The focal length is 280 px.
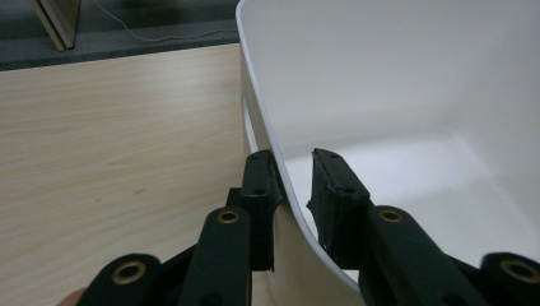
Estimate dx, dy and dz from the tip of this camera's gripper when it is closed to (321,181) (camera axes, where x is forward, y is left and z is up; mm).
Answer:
(-24, -6, -3)

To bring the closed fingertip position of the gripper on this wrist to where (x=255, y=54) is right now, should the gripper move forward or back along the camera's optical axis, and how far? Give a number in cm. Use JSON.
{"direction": "forward", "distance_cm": 9.6}

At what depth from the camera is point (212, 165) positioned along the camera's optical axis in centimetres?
26.1

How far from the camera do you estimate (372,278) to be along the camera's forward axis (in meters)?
0.07

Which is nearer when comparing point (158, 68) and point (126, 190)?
point (126, 190)

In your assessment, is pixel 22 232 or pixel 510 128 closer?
pixel 22 232

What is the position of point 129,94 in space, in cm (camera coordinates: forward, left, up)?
(30.8, 15.6, 6.4)

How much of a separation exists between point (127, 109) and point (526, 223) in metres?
0.40

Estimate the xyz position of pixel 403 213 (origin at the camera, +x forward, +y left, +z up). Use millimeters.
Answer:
(70, -34, -16)

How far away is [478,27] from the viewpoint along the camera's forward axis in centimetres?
24.6

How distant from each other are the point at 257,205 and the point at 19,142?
0.30 metres

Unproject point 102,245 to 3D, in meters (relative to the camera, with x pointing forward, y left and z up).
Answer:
(0.209, 0.127, -0.071)

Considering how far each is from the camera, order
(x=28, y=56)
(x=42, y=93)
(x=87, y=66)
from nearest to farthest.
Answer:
(x=42, y=93) < (x=87, y=66) < (x=28, y=56)

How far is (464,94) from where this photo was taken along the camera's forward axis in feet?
0.92

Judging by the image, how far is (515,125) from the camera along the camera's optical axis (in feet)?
0.82

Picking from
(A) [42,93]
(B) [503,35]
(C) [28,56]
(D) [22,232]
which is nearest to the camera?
(D) [22,232]

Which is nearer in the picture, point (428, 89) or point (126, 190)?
point (126, 190)

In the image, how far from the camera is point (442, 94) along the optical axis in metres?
0.28

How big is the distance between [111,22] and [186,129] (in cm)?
161.8

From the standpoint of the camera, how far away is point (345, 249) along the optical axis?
80 mm

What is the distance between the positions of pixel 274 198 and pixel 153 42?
1604 millimetres

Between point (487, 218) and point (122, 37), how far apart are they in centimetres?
167.5

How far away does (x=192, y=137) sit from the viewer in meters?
0.28

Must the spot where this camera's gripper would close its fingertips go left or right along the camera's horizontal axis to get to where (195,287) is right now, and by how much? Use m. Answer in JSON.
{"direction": "left", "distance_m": 0.024}

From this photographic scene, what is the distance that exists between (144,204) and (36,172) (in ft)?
0.34

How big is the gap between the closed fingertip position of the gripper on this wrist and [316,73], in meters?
0.15

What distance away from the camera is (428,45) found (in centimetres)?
24.8
